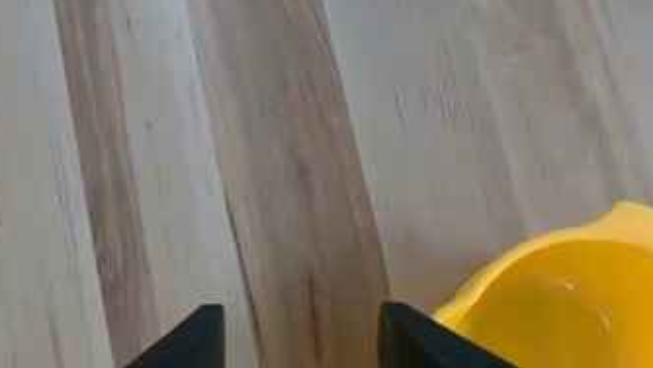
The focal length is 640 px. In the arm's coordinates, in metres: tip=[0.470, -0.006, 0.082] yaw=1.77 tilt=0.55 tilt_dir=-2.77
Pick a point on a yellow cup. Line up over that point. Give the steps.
Yellow cup: at (609, 347)
Going straight down, the gripper lands at: (312, 333)
Error right in the picture: about 0.087 m
Error up in the picture: about -0.004 m
Picture right, in the arm's axes = (cos(yaw), sin(yaw)) = (cos(1.77), sin(1.77)) = (-0.198, 0.980)
Picture up, in the arm's axes = (-sin(yaw), cos(yaw)) = (-0.980, -0.198)
Move = error right * picture right + error up * picture up = 0.087 * (-0.198, 0.980) + (-0.004) * (-0.980, -0.198) = (-0.013, 0.086) m
Target = tip + move = (0.470, -0.006) + (-0.013, 0.086) = (0.457, 0.080) m
Length of the move = sqrt((-0.013)^2 + 0.086^2) = 0.087 m
Already lined up (within 0.02 m)? 0.087 >= 0.02, so no
